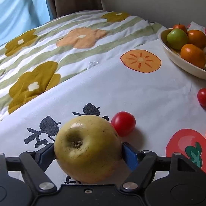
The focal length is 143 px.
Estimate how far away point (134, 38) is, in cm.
65.1
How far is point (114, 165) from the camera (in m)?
0.119
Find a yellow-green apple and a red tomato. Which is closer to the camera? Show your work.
Yellow-green apple: pixel (88, 148), depth ≈ 11.3 cm
Red tomato: pixel (123, 124), depth ≈ 16.8 cm
Compare the depths: 11.3 < 16.8
Closer: yellow-green apple
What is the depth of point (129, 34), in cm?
68.5
